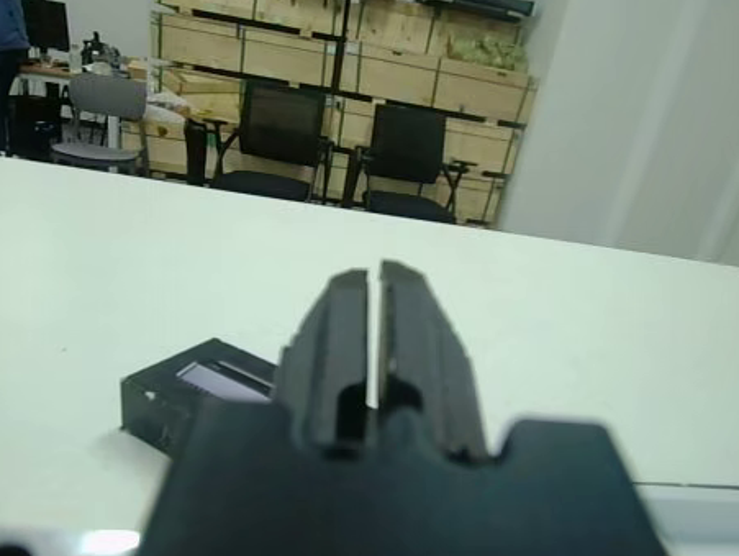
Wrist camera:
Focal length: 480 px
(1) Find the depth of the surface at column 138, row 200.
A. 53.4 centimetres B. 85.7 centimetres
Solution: A
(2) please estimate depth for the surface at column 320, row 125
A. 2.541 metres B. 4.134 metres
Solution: A
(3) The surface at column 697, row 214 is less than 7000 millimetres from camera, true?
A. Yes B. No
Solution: A
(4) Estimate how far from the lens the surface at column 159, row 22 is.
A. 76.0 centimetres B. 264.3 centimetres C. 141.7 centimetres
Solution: B
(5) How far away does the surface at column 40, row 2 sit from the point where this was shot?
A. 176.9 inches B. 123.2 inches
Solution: B
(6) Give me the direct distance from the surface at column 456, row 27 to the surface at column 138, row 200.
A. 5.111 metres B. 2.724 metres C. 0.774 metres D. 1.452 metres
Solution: B
